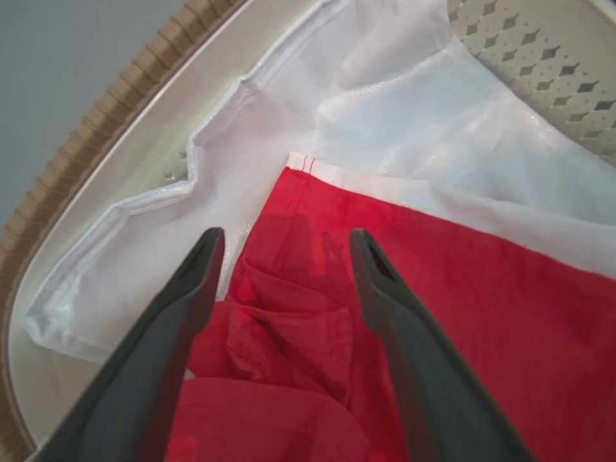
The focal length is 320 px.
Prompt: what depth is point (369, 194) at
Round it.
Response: about 19 cm

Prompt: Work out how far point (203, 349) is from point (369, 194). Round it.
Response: about 13 cm

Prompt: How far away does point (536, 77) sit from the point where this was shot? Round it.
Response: about 18 cm

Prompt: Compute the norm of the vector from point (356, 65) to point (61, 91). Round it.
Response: about 25 cm

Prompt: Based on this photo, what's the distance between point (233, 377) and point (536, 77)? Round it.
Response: about 22 cm

